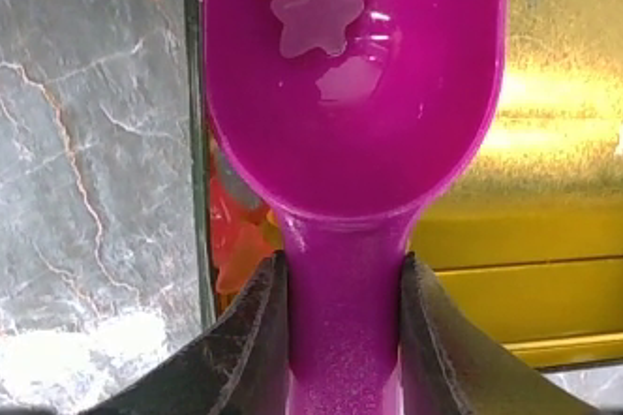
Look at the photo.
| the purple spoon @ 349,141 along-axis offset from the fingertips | 0.5in |
